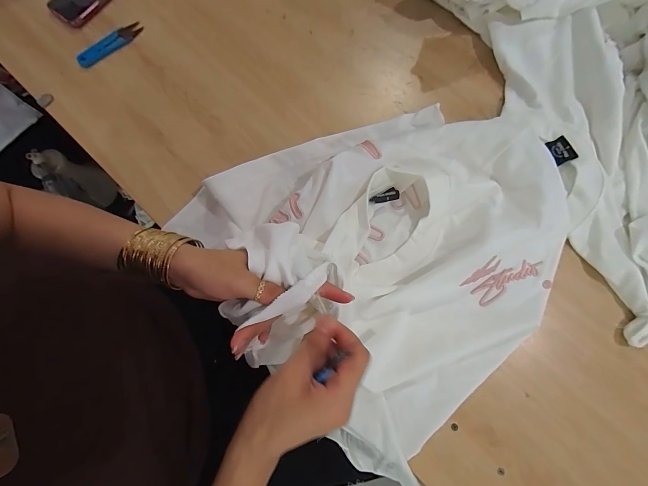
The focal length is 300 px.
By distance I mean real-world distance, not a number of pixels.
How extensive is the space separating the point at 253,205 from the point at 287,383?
0.847ft

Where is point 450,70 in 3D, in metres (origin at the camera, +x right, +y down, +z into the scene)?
(0.196, -0.268, 0.471)

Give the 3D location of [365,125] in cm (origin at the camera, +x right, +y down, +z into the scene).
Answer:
(6.3, -17.7, 46.1)

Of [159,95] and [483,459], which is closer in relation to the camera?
[483,459]

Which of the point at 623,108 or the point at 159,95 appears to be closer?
the point at 623,108

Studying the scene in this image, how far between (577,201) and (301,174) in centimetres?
37.4

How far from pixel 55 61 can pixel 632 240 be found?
0.91 meters

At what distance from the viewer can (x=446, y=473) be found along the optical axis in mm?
349

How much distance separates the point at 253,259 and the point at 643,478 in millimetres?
494

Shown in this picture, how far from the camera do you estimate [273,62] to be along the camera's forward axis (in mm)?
500

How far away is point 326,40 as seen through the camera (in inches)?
19.69

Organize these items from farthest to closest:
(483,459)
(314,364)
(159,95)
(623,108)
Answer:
1. (159,95)
2. (623,108)
3. (483,459)
4. (314,364)

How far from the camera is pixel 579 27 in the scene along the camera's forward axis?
42.5 centimetres

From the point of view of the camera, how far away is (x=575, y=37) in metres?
0.43

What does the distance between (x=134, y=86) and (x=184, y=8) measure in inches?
7.00

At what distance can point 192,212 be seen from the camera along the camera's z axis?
44.6 centimetres

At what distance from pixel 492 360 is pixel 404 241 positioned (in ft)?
0.59

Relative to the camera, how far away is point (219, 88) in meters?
0.49

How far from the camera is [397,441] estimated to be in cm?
35.8

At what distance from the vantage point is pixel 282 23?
20.17 inches

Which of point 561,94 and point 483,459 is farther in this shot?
point 561,94

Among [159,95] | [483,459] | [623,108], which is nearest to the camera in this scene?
[483,459]

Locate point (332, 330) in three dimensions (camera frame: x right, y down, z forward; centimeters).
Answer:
(0.7, 7.1, 24.4)
